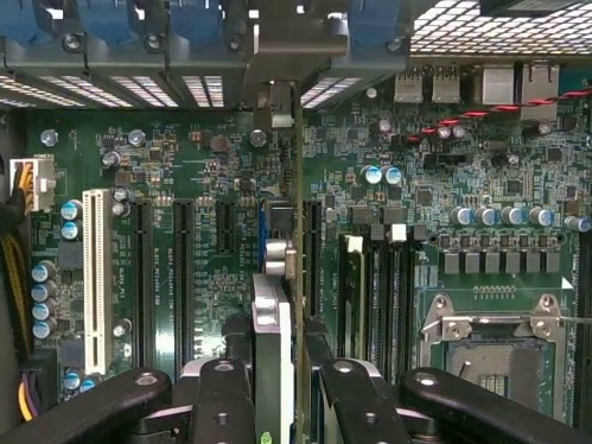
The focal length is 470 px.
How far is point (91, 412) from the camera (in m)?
0.087
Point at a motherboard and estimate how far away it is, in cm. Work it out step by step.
Pixel: (444, 229)
Edge pixels: (32, 233), (580, 260)
Size in the image = √((580 − 32)² + (260 − 233)²) = 549 px
Real size ≈ 27.5 cm
Distance from the camera = focal length × real size ÷ size in the image = 470 × 27.5 ÷ 549 = 23.5 cm
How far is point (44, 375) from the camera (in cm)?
21.2
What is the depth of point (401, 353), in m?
0.233
